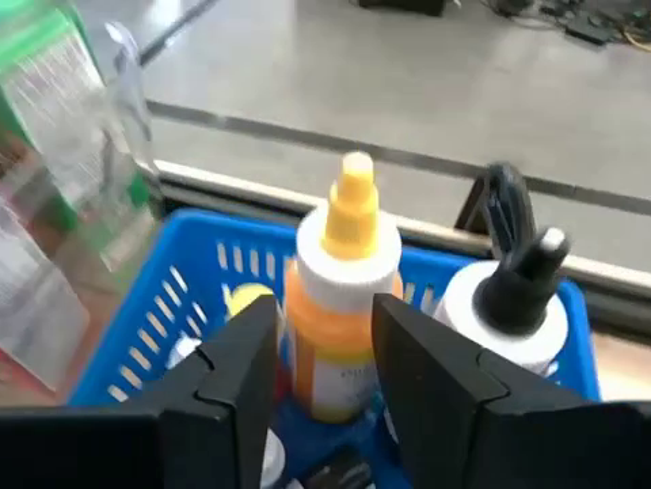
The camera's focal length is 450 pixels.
Operator: In a horizontally flipped copy of this photo, which side would the orange-yellow squeeze bottle at pixel (341, 270) be on compared with the small bottle at pixel (501, 306), left or right? Answer in JSON.
Robot: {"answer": "right"}
Operator: From the camera's own point of view, is the small bottle at pixel (501, 306) toward its right or left? Answer in JSON.
Robot: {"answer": "right"}
